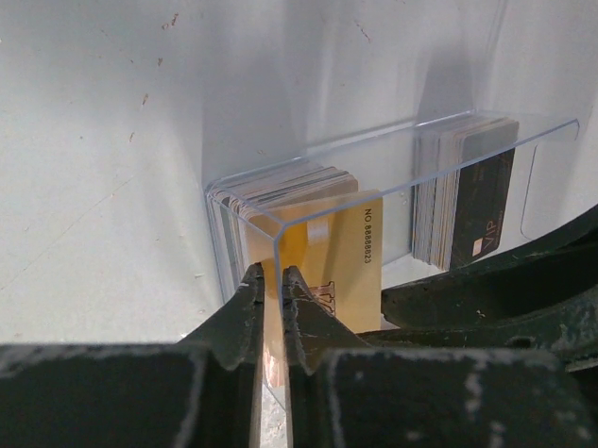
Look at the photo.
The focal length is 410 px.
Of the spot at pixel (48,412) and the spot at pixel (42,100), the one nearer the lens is the spot at pixel (48,412).
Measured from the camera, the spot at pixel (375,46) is 0.206 metres away.
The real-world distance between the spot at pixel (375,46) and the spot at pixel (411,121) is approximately 0.052 metres.
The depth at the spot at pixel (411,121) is 0.238 metres.
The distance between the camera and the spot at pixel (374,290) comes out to 0.179 metres.
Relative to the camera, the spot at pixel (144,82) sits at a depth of 0.149 metres.
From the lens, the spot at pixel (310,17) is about 0.179 metres away.
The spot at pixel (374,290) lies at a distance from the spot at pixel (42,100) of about 0.147 metres.
